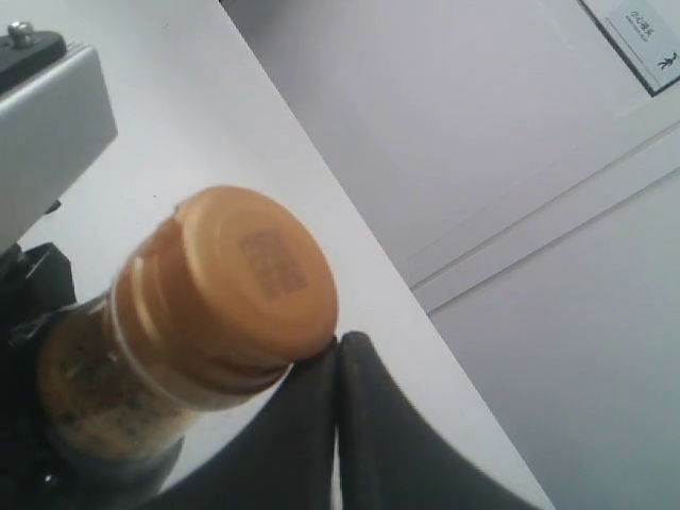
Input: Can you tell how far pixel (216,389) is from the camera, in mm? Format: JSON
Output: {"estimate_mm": 100}
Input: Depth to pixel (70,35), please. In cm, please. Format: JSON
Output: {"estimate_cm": 47.9}
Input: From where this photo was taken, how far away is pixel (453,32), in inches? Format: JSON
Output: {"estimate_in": 37.4}
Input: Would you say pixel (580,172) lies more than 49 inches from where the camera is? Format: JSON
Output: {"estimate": false}
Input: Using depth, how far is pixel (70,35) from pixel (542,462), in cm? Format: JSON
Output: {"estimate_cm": 98.5}
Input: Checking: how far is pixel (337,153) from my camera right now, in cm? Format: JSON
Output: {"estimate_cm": 110.0}
